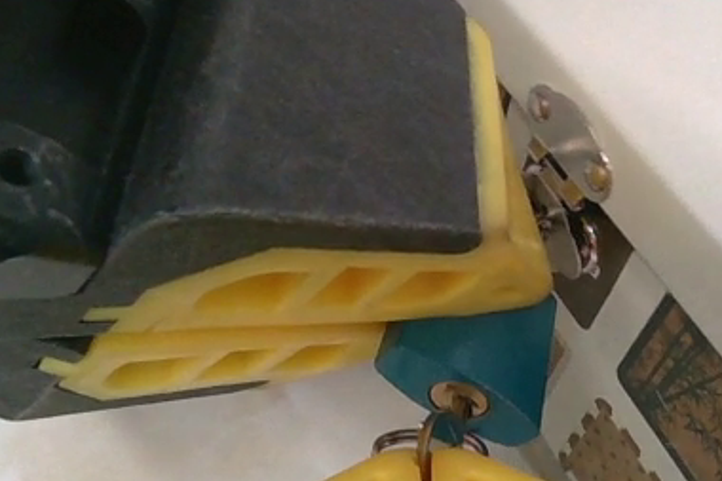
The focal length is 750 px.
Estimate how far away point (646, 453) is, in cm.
13.1
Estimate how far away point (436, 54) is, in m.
0.09
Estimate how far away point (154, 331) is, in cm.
8.0
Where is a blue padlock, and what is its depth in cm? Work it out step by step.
Pixel: (496, 356)
Edges: (377, 357), (547, 372)
Apparent span = √((547 - 377)² + (372 - 357)²) = 171 px
Actual span ≈ 2.5 cm
Distance = focal length · actual span / apparent span = 750 · 2.5 / 171 = 11.0 cm
